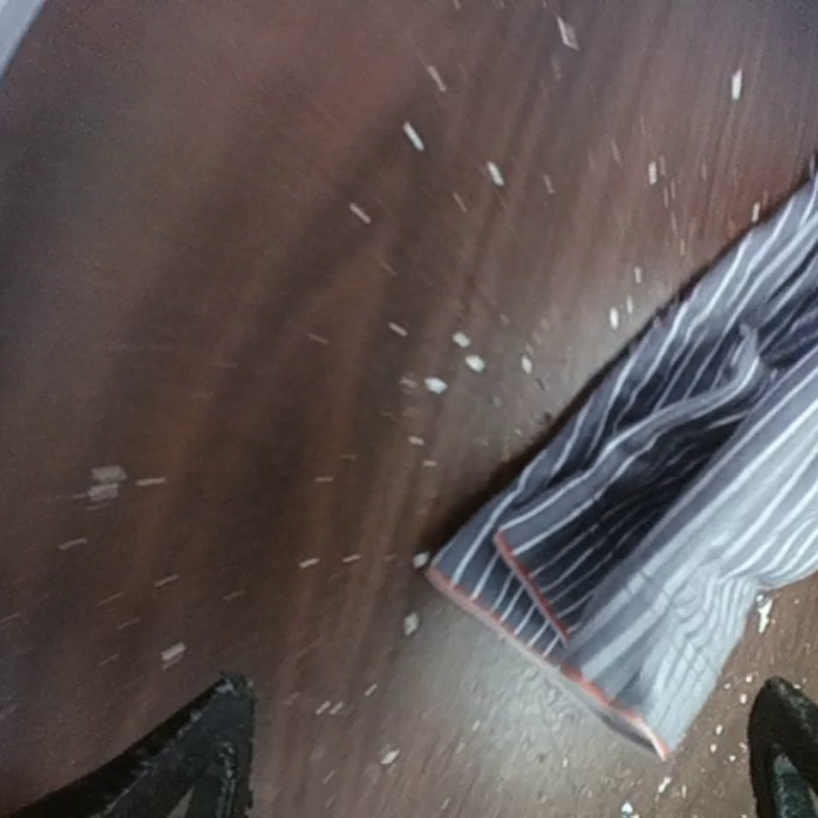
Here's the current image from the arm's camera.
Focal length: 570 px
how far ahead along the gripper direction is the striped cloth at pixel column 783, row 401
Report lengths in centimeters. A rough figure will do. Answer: Something like 7 centimeters.
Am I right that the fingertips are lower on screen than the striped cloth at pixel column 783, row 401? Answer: Yes.
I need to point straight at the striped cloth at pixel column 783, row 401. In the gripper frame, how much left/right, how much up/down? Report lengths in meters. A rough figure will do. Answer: You'd move 0.08 meters to the right and 0.03 meters up.
